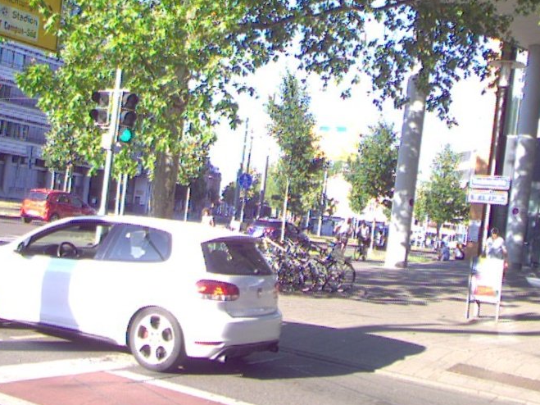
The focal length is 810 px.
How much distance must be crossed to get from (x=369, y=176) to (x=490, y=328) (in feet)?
98.3

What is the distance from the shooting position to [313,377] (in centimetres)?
876

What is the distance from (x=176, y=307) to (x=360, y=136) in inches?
1654

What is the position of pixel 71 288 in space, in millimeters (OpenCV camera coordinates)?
(-2098, 868, 8387)

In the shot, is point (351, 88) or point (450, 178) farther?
point (450, 178)

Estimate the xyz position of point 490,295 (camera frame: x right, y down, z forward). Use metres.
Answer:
(4.56, 1.86, 17.16)

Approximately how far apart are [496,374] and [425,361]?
2.80ft

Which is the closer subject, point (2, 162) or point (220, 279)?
point (220, 279)

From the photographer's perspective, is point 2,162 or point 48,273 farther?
point 2,162

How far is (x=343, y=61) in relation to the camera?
59.6 ft

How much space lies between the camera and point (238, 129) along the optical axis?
16.7 m

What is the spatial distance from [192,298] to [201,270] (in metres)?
0.30

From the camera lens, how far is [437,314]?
1735 cm

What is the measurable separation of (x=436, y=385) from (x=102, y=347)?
12.5ft

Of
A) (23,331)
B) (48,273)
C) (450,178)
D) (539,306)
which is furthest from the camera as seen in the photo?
(450,178)

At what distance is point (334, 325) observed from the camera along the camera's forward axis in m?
12.4

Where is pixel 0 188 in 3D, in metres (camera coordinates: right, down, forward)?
(-26.71, -1.30, 78.23)

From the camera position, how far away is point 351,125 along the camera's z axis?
49612 millimetres

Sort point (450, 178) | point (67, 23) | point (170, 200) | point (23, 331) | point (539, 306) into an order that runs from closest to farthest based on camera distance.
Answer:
point (23, 331)
point (67, 23)
point (170, 200)
point (539, 306)
point (450, 178)

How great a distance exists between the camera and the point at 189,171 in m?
49.7

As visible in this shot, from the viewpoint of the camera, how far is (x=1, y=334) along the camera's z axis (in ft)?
28.9

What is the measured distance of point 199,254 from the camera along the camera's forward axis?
799cm

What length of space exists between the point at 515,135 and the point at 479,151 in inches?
81.5
